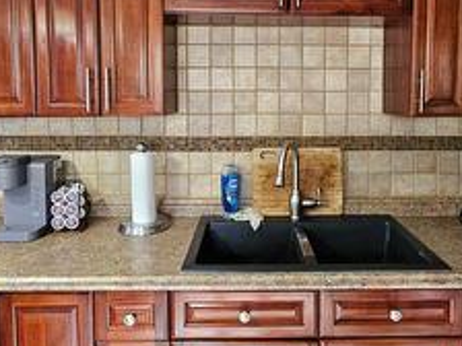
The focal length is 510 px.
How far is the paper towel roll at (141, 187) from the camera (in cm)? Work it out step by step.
Edges: (142, 145), (143, 227)
Physical size ≈ 33.9 cm
Size in the image = sqrt((143 - 142)^2 + (227 - 145)^2) = 82 px
Depth = focal length * physical size / size in the image = 510 * 33.9 / 82 = 210.8 cm
